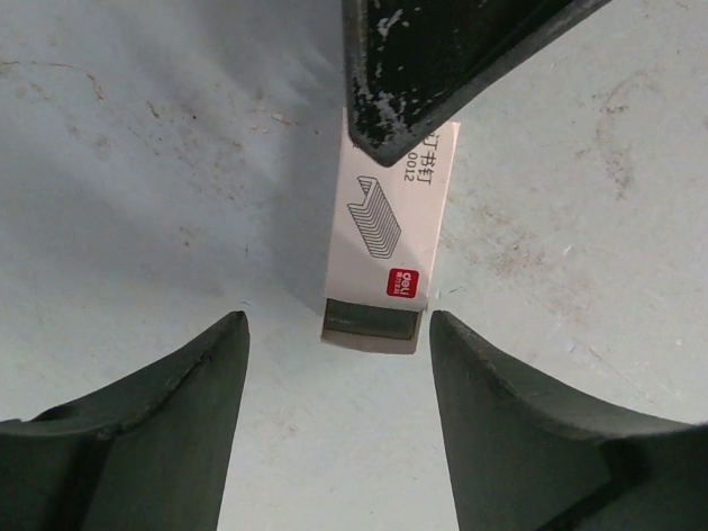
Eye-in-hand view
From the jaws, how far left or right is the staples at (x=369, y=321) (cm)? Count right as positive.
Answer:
1
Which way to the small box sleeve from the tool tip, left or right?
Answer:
right
